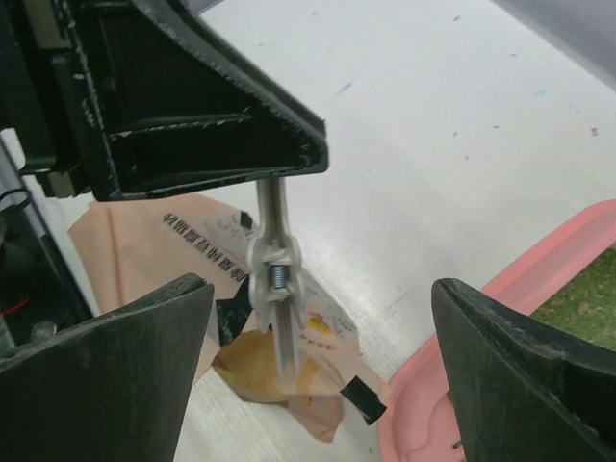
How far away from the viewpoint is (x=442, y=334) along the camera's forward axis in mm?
137

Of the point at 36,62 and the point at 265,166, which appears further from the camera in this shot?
the point at 265,166

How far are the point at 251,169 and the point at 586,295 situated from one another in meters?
0.423

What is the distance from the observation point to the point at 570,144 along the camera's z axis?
1.654 feet

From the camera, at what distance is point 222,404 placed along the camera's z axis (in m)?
0.443

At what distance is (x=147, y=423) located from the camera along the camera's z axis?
3.93 inches

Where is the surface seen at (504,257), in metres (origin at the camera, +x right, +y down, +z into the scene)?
(0.225, 0.030, 0.463)

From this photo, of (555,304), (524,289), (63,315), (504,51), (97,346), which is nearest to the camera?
(97,346)

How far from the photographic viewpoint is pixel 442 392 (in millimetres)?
327

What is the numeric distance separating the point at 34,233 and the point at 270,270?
491 mm

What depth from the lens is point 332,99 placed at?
57.0 cm

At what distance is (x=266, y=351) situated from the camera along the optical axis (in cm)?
36.1

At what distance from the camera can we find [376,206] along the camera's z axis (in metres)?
0.505

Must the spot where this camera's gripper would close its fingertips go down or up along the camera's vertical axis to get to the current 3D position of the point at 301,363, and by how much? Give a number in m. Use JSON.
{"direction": "down", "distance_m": 0.091}

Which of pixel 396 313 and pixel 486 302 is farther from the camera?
pixel 396 313

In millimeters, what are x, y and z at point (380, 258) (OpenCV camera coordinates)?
(85, 32, 480)

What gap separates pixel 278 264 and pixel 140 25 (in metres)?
0.101

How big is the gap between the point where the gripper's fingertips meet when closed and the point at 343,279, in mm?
332

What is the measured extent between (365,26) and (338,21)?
0.138 feet

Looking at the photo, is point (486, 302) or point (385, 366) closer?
point (486, 302)

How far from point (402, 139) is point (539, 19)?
0.287 meters

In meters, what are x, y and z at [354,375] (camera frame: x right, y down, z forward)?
(0.032, 0.098, 0.281)

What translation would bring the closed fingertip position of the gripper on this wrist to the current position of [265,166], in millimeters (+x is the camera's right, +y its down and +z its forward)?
(-21, -43, 12)

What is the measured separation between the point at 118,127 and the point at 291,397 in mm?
283

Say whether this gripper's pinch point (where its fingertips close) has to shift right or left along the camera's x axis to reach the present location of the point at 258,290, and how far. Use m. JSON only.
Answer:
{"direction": "left", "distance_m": 0.026}

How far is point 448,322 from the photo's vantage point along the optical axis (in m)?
0.130

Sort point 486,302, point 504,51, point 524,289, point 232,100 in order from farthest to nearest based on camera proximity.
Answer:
point 504,51
point 524,289
point 232,100
point 486,302
